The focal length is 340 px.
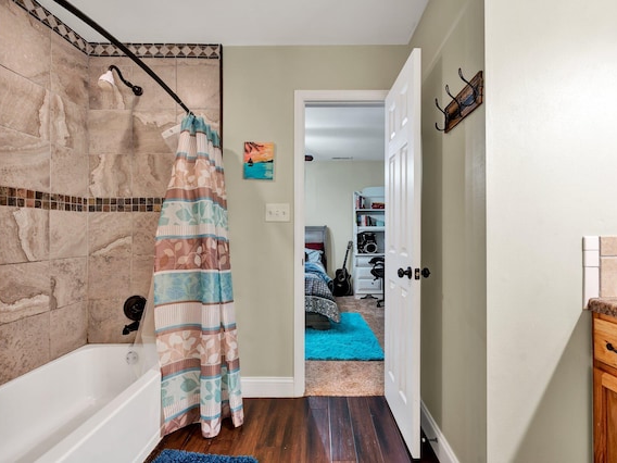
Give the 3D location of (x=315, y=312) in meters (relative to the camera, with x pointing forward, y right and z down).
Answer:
(3.91, 0.09, 0.94)

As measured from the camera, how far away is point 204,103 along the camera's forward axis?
97.3 inches

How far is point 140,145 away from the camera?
2474mm

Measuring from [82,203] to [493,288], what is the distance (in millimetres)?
2597

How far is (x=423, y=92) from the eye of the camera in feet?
6.67

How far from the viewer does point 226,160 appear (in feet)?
8.11

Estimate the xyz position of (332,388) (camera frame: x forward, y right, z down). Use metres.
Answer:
(2.50, 0.19, 1.17)

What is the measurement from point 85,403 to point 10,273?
892 mm

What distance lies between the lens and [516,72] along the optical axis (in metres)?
1.24

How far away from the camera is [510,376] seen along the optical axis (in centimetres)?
122

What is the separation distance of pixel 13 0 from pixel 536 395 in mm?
3102

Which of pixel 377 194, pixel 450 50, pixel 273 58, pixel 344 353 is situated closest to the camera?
pixel 450 50

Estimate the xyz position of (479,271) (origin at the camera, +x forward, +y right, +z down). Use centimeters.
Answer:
(129, 67, 16)

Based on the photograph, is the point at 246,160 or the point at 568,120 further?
the point at 246,160

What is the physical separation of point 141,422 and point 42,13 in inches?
93.3

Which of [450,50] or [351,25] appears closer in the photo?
[450,50]

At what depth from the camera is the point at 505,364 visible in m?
1.22

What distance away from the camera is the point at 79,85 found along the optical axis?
7.78ft

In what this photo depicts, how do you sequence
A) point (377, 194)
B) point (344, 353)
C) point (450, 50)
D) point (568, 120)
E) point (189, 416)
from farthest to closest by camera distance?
point (377, 194), point (344, 353), point (189, 416), point (450, 50), point (568, 120)

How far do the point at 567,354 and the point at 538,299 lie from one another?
226mm

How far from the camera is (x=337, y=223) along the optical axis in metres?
6.57

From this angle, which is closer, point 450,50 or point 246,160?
point 450,50

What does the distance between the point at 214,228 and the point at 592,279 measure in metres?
1.80
